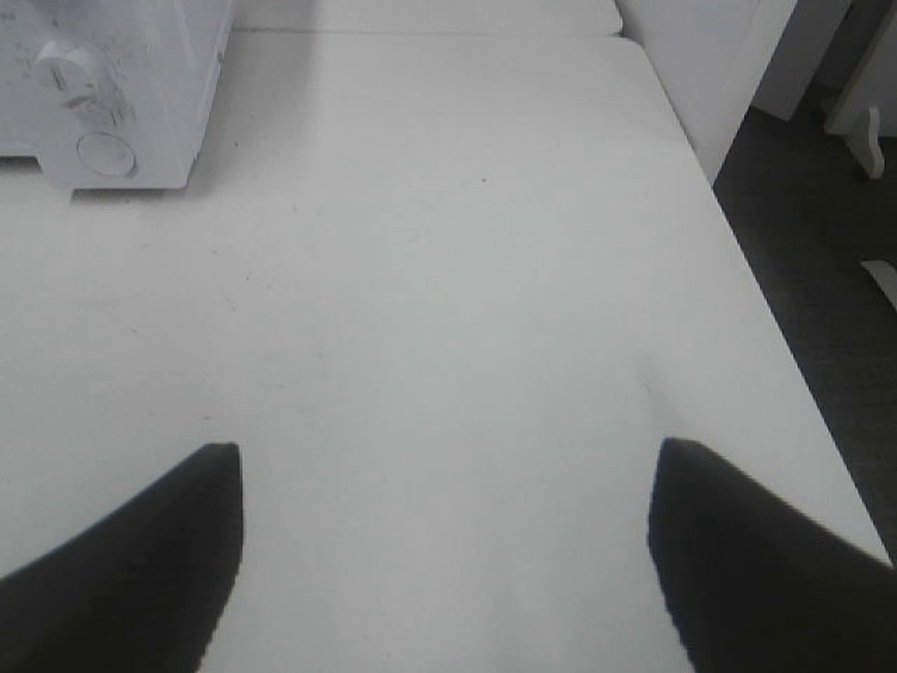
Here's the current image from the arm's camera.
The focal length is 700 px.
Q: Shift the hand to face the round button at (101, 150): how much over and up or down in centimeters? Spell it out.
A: Left by twenty-two centimetres / up by zero centimetres
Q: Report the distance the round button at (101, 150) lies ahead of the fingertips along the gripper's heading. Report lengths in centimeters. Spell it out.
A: Thirty-eight centimetres
